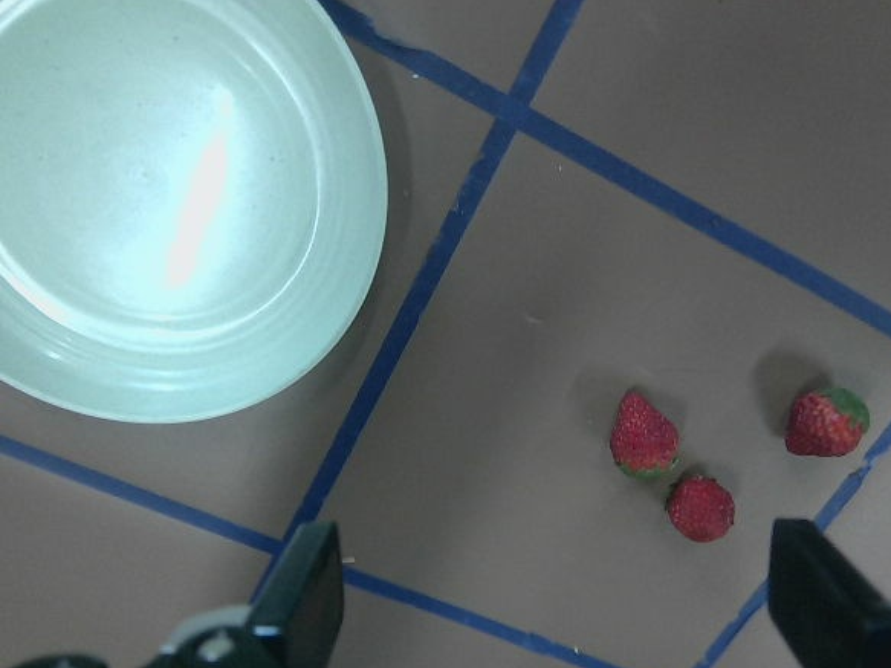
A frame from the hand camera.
Measured along the approach axis, the fingertips are short of the blue tape seen at column 22, row 451 by 6.2 inches.
The gap between the jaw tips and the pale mint-green plate seen at column 194, row 179 is about 8.3 inches.
To bring the tool in line with the blue tape seen at column 22, row 451, nudge it left.
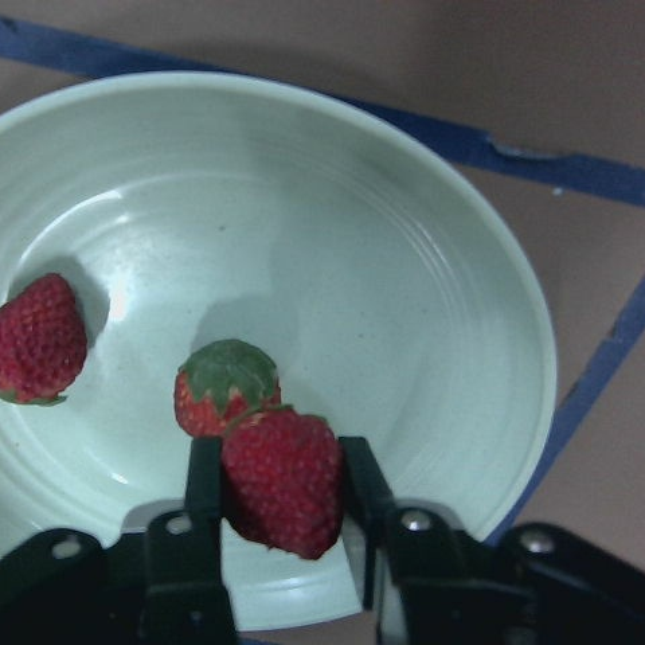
Measured along the approach axis, the fingertips are short of the plate seen at column 206, row 207 by 0.8 inches.
To bring the tool in line with the plate seen at column 206, row 207, nudge it left.
